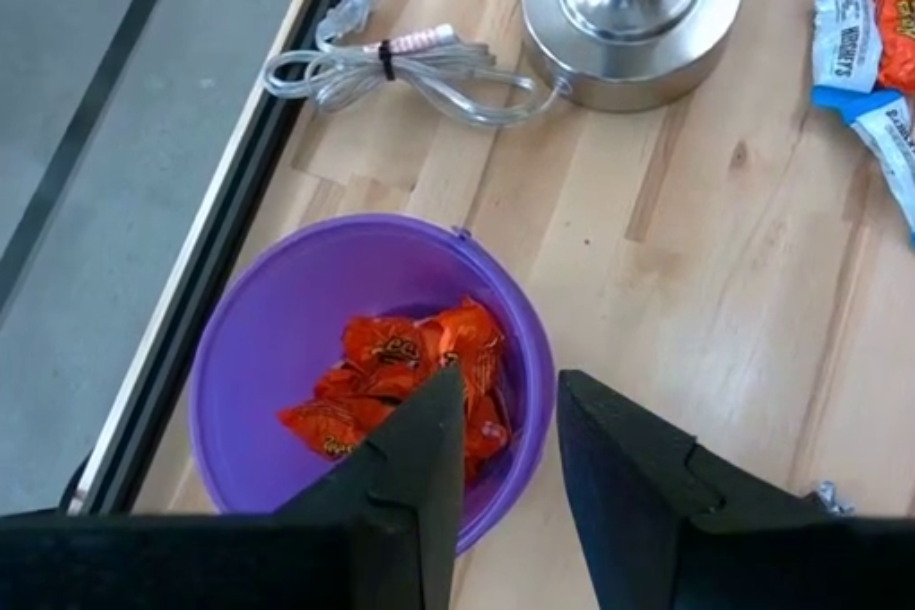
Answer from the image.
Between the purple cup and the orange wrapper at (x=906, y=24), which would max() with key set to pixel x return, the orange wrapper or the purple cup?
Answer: The orange wrapper
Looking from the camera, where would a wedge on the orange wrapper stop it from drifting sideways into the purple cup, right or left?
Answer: Left
